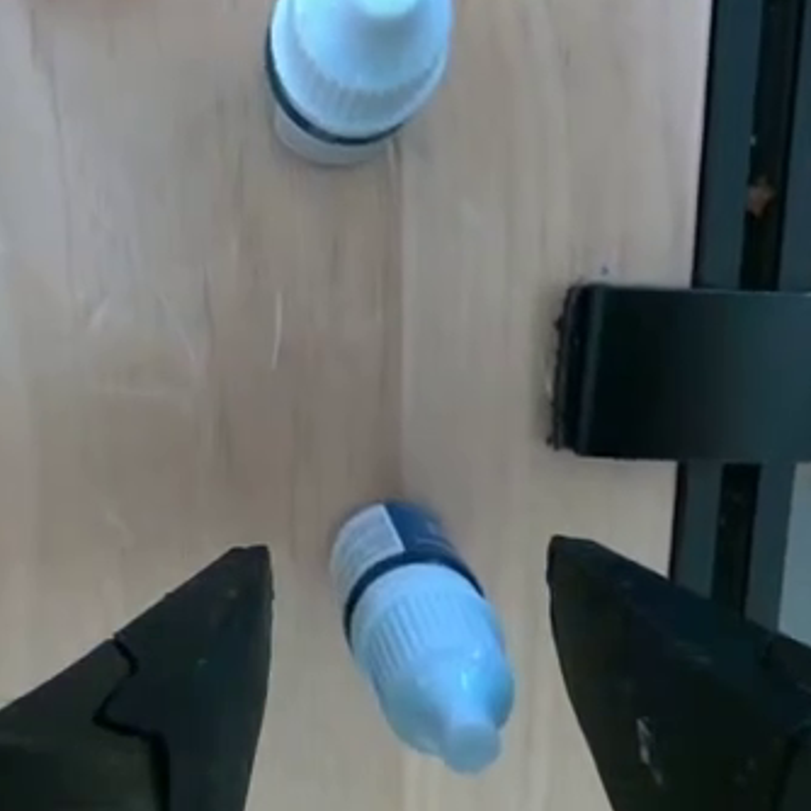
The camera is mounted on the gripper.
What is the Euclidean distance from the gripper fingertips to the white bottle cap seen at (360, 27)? 70 millimeters
